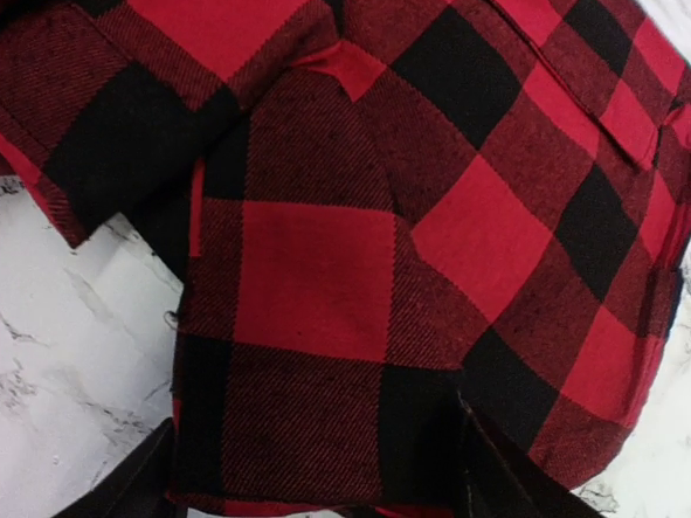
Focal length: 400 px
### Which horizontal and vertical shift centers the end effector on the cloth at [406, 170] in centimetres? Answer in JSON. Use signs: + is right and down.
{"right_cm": 2.8, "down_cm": -5.4}

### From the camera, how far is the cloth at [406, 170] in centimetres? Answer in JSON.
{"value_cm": 11.6}

